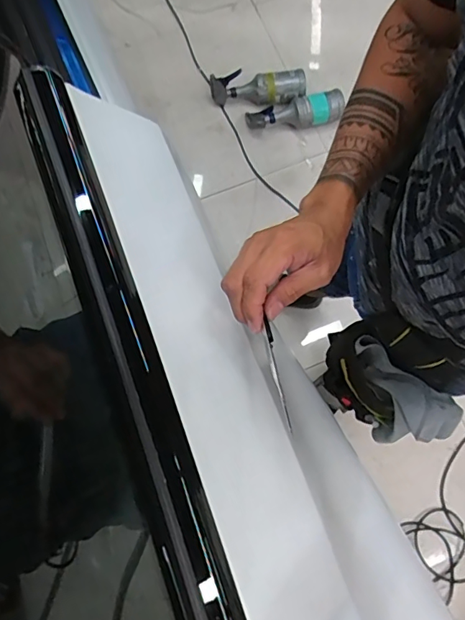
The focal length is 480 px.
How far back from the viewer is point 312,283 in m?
0.384

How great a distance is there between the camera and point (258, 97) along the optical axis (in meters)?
1.584

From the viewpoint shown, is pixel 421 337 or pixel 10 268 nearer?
pixel 421 337

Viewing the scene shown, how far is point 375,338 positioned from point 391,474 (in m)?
0.914

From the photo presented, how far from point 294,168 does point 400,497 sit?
3.439ft

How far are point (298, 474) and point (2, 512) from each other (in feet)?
1.002

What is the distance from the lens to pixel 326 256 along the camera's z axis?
1.256 feet

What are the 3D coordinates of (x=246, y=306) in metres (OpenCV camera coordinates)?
(0.011, -0.003, 0.366)

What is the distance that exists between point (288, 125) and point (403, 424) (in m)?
1.222

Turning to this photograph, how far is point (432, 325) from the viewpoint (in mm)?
472

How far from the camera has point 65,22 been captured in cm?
187.8

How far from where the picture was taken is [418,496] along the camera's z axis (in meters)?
1.336

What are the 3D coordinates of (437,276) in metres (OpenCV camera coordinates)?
(0.171, -0.028, 0.401)

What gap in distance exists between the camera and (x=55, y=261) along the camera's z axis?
169.5 cm

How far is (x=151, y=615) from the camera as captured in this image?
55.96 inches

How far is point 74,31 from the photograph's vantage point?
75.17 inches

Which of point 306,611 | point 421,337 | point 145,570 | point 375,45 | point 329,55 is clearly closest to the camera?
point 306,611

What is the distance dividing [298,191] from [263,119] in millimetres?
260

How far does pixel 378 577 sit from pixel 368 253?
33.9 centimetres

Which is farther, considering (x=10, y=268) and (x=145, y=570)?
(x=10, y=268)

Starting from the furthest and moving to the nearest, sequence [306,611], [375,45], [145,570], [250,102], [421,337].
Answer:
[250,102] → [145,570] → [421,337] → [375,45] → [306,611]

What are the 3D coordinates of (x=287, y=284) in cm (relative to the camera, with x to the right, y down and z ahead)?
(4.4, -2.0, 38.1)

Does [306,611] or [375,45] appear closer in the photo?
[306,611]
